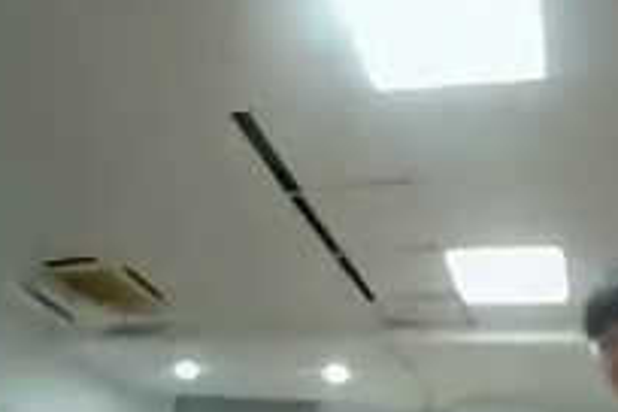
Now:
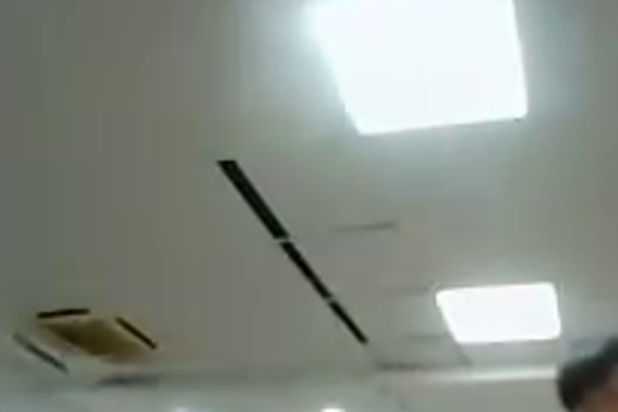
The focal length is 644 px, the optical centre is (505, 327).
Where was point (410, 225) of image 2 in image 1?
[422, 184]
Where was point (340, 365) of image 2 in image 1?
[346, 321]
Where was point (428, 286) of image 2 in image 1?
[438, 245]
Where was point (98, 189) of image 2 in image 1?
[110, 139]
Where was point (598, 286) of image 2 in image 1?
[607, 253]
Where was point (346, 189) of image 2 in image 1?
[360, 145]
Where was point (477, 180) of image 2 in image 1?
[491, 141]
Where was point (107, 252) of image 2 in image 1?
[117, 202]
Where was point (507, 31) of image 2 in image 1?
out of view
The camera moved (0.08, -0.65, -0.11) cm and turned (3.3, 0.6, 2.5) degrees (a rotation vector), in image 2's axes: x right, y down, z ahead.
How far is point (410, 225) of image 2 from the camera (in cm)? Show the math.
Same point in image 1: (422, 184)
Lens distortion: small
With the camera's turn undone = (422, 184) rotated by (-3.3, -0.6, -2.5) degrees = (411, 226)
Shift in x = 411 - 410 = 1 px, too small to triangulate
Depth by eye: about 272.5 cm
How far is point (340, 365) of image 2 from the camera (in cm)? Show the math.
Same point in image 1: (346, 321)
Lens distortion: small
With the camera's turn undone = (346, 321) rotated by (-3.3, -0.6, -2.5) degrees = (339, 365)
Shift in x = 339 - 340 = -1 px, too small to triangulate
Depth by eye: about 416.6 cm
